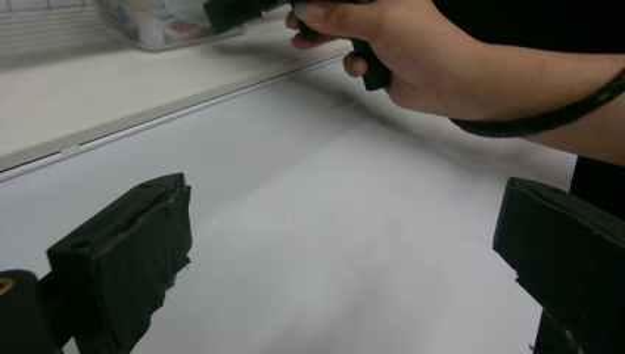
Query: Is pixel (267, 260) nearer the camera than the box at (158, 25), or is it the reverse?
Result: pixel (267, 260)
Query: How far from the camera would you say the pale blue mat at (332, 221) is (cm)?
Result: about 19.9cm
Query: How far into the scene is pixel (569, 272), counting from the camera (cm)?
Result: about 7.0cm
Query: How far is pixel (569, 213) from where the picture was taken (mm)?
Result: about 70mm
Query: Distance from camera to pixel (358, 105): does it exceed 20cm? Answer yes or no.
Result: yes
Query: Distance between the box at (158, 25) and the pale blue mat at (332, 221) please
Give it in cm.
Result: about 19.9cm
